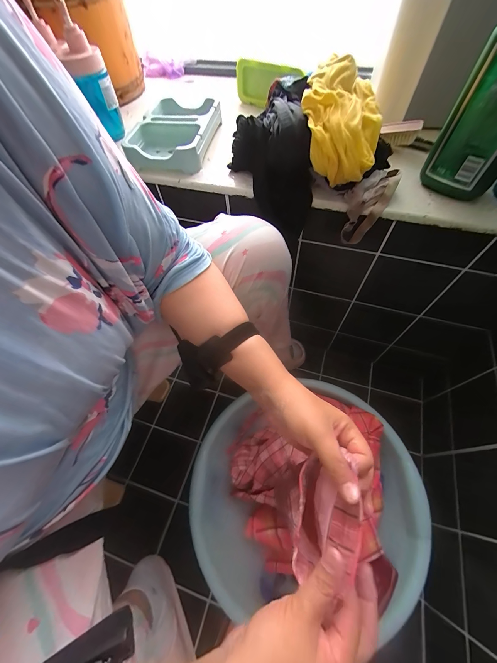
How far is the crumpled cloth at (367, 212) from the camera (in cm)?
45.1
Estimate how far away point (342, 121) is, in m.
0.340
